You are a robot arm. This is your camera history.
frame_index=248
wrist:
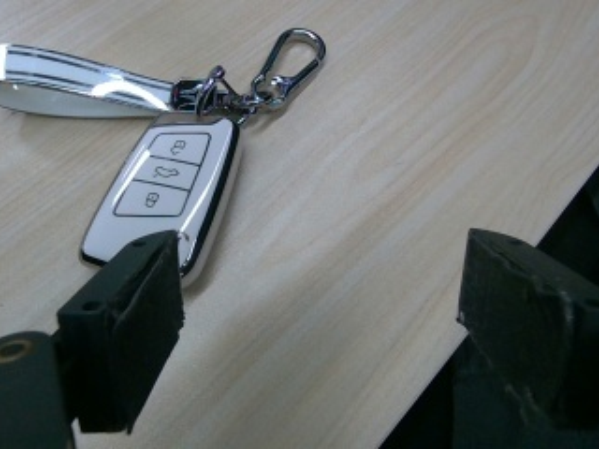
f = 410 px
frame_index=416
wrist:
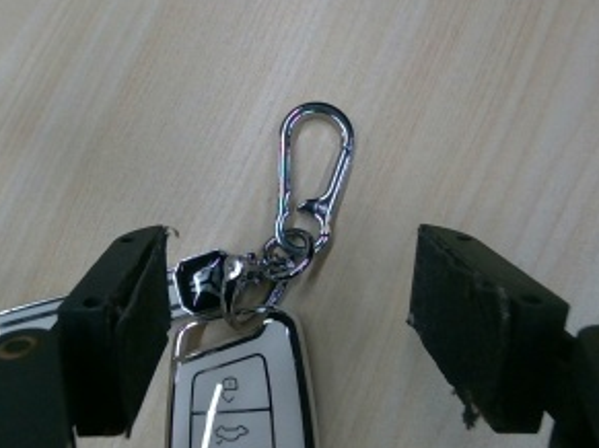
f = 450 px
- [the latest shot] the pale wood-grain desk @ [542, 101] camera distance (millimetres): 134
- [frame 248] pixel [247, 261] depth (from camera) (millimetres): 141
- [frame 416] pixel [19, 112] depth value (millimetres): 141
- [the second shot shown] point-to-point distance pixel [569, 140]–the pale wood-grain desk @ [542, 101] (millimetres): 13
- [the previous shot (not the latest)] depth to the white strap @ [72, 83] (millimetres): 145
